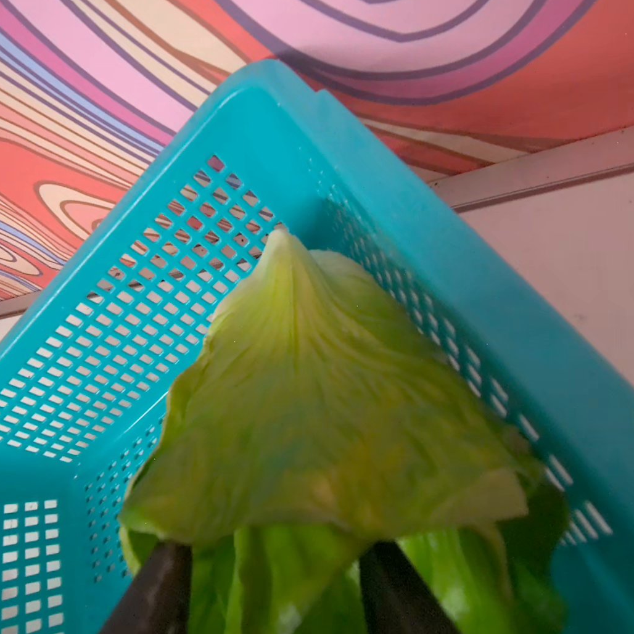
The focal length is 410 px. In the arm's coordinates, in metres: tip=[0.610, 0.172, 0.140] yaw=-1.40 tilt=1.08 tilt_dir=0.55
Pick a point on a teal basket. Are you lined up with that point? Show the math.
Teal basket: at (6, 586)
Going straight down, the gripper lands at: (274, 540)
Offset right in the picture ≈ -0.267 m
Offset up in the picture ≈ -0.025 m
Picture right, in the arm's axes = (cos(yaw), sin(yaw)) = (cos(-1.40), sin(-1.40)) = (0.170, -0.985)
Picture up, in the arm's axes = (-sin(yaw), cos(yaw)) = (0.985, 0.170)
Move = offset right · picture right + offset up · picture up = -0.267 · (0.170, -0.985) + (-0.025) · (0.985, 0.170) = (-0.070, 0.259) m
Target = tip + move = (0.610, 0.172) + (-0.070, 0.259) = (0.540, 0.431) m
Length of the move = √((-0.070)² + 0.259²) = 0.268 m
Lined up (within 0.02 m)? 0.268 ≥ 0.02, so no
